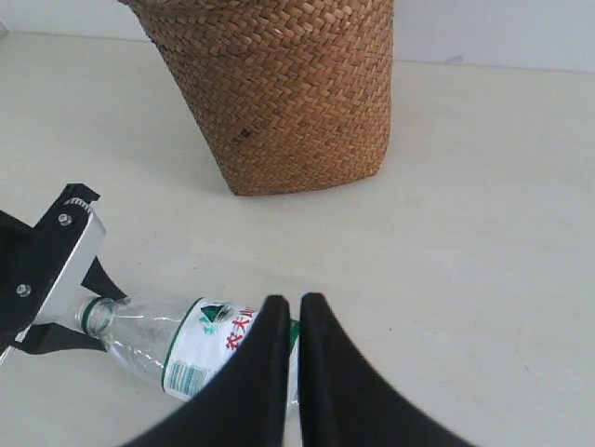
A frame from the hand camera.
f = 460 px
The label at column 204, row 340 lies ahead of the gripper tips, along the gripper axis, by 0.179 m.
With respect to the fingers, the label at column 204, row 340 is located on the left.
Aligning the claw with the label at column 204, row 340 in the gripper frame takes 0.063 m to the left and 0.138 m down.
